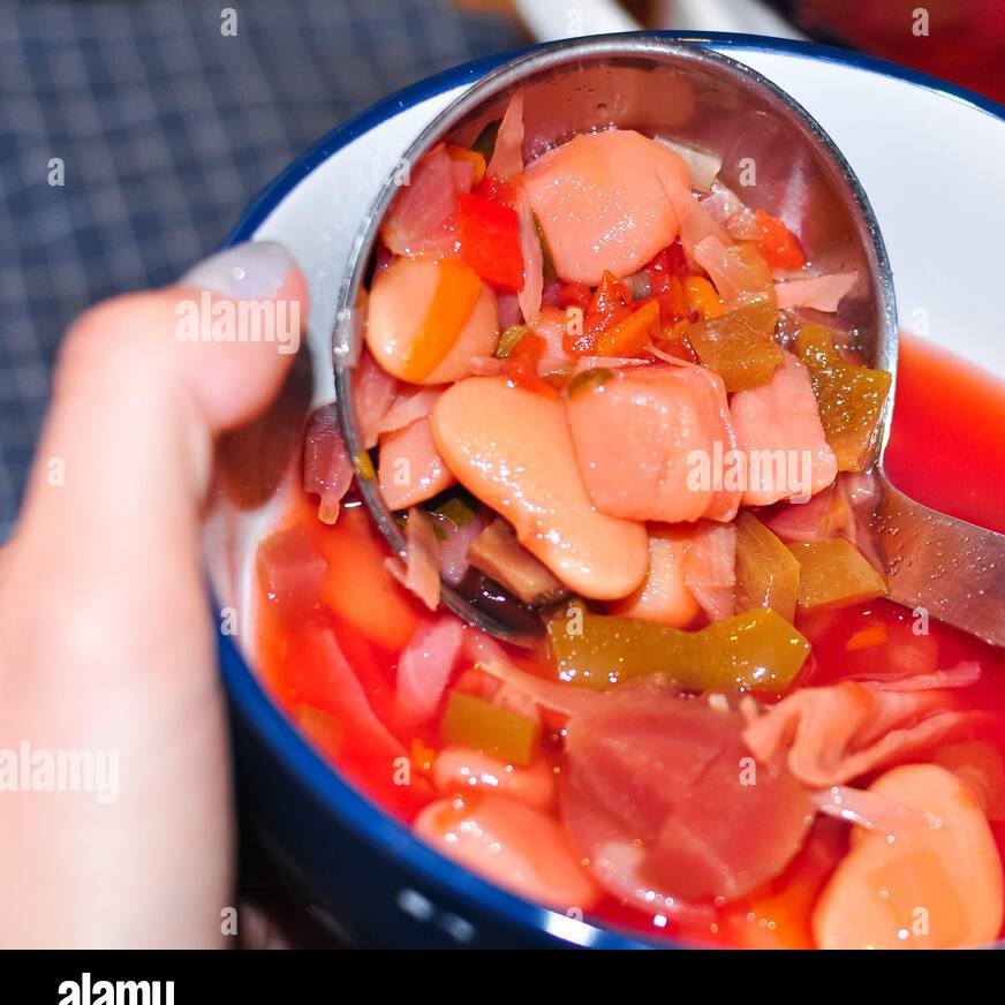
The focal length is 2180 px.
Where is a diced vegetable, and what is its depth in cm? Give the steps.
Location: (679, 650)
Opposite edges: (553, 648), (808, 654)
Size in pixels = √((808 − 553)² + (654 − 648)²) = 255 px
Physical size ≈ 3.6 cm
Distance from the camera = focal length × physical size ÷ size in pixels = 2180 × 3.6 ÷ 255 = 30.8 cm
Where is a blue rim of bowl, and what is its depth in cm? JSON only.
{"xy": [534, 914], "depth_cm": 25.2}
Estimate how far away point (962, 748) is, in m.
0.31
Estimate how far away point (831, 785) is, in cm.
29.7
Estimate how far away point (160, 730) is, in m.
0.27
